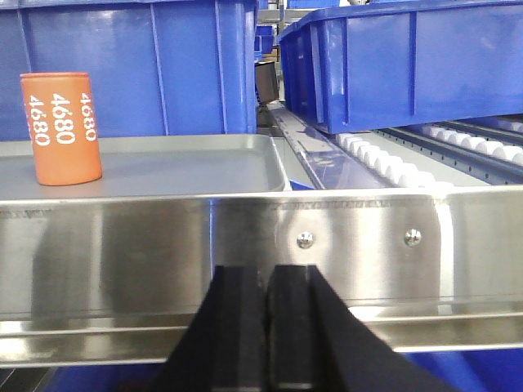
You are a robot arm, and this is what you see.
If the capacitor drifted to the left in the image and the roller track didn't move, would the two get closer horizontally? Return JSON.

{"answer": "no"}

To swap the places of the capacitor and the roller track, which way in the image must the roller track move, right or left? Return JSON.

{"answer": "left"}

